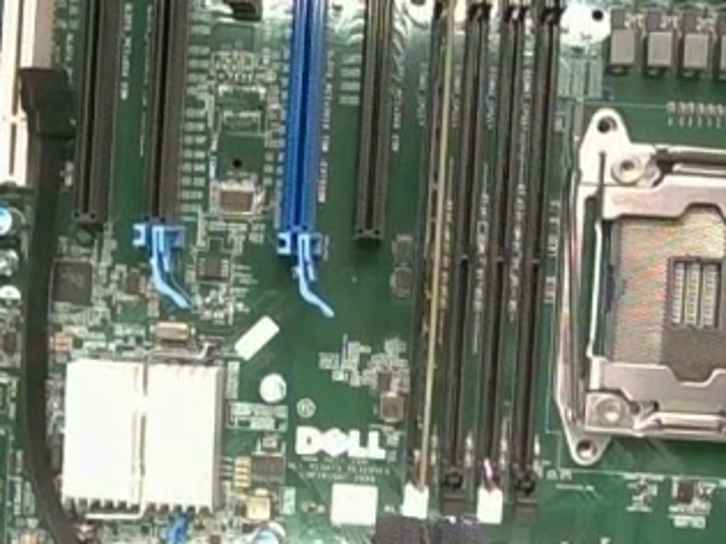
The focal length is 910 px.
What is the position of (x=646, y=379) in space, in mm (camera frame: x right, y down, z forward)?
(82, 31, 261)

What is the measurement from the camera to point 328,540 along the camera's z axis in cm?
27.0

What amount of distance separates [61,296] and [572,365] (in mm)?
153

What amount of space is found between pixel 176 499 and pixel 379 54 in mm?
142

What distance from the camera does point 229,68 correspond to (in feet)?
0.883

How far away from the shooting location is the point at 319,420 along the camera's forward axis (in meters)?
0.270

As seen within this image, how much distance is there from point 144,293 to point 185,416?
0.127 ft

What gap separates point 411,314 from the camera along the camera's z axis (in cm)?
26.8

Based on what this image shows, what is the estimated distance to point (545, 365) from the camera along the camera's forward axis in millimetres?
266

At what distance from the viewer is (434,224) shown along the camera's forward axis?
0.265 meters

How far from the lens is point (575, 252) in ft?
0.851

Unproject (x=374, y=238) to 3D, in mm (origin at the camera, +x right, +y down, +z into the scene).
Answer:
(3, -10, 264)

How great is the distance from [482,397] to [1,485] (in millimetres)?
147

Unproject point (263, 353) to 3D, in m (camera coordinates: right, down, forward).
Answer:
(-0.029, 0.024, 0.270)

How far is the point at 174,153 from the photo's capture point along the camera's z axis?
26.8 cm

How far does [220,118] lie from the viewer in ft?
0.885

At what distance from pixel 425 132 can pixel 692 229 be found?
0.271ft

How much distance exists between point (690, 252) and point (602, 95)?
52mm
